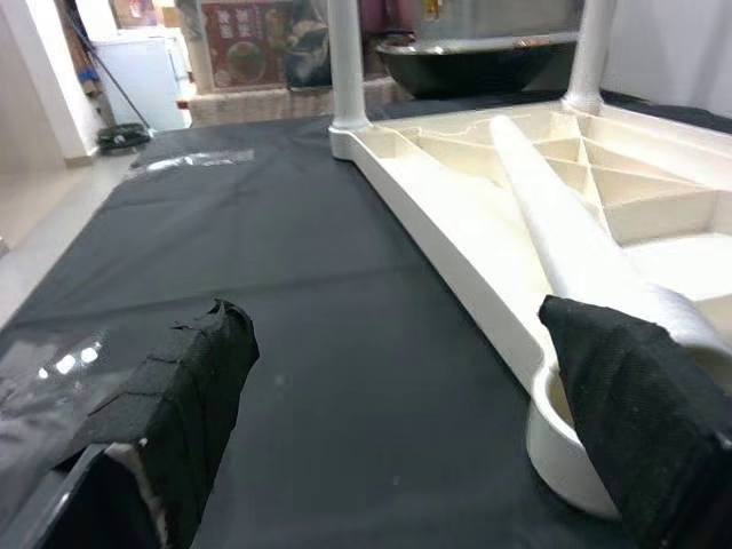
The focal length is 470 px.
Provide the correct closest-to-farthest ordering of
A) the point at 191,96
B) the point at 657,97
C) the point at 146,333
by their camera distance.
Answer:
the point at 146,333 → the point at 657,97 → the point at 191,96

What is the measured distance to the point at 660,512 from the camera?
0.067m

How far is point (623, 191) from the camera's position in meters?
0.382

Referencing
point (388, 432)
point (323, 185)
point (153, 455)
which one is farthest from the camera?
point (323, 185)

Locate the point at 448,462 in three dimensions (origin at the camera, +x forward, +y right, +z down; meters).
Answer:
(0.197, 0.032, 0.078)

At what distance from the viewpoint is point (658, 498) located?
0.223ft

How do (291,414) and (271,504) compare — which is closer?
(271,504)

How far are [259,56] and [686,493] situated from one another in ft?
4.094

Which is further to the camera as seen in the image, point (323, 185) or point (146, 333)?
point (323, 185)

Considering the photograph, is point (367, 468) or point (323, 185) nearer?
point (367, 468)

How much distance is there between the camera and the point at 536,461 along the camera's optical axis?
188mm

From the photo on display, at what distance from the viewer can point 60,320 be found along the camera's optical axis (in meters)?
0.308

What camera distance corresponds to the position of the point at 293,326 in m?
0.287

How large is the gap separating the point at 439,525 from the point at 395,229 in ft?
0.852

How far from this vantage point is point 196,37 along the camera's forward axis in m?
1.101

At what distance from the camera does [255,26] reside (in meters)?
1.097

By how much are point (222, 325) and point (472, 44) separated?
2.914 ft

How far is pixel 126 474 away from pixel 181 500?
0.015m

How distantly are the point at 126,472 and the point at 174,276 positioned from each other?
31.4 cm

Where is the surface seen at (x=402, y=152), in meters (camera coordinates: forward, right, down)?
(0.540, 0.033, -0.144)

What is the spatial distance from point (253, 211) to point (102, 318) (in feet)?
0.595

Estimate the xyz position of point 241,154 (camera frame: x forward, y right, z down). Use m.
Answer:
(0.618, -0.174, -0.163)

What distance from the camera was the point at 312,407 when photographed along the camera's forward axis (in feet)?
0.751
